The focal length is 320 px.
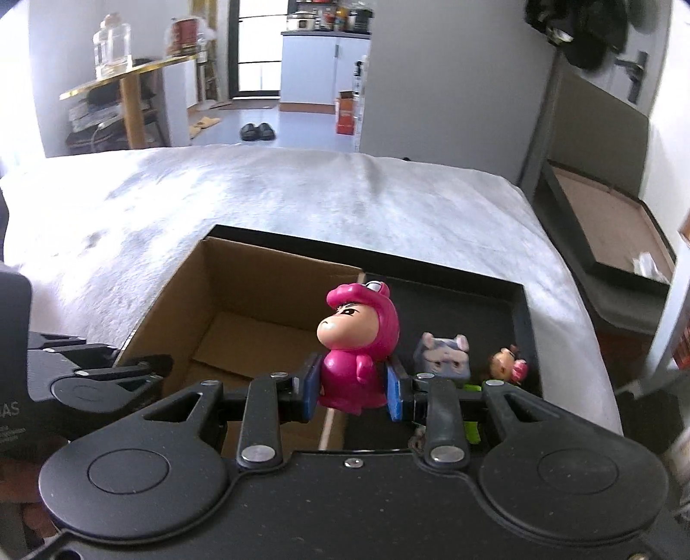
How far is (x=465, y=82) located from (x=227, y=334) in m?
1.443

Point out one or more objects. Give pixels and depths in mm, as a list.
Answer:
- pink hooded figurine (358, 345): 122 mm
- dark framed board (604, 224): 532 mm

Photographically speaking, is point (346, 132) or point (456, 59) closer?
point (456, 59)

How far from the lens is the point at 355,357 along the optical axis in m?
0.121

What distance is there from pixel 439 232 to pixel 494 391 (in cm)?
40.2

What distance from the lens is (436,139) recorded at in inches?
54.70

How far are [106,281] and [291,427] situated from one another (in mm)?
299

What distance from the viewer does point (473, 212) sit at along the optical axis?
0.509m

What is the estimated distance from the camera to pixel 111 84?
39.37 inches

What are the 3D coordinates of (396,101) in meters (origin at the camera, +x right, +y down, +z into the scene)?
(0.192, -0.816, 1.283)

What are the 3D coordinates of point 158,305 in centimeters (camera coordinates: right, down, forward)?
(-13.8, 1.6, 19.6)

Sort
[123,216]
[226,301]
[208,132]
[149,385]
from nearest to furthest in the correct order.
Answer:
[149,385] < [226,301] < [123,216] < [208,132]

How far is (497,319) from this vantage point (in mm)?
337

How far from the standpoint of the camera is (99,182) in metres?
0.528

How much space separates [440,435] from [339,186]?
525 mm

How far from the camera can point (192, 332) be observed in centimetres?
25.1

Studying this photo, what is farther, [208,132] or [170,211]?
[208,132]

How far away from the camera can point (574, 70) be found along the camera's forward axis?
871 mm
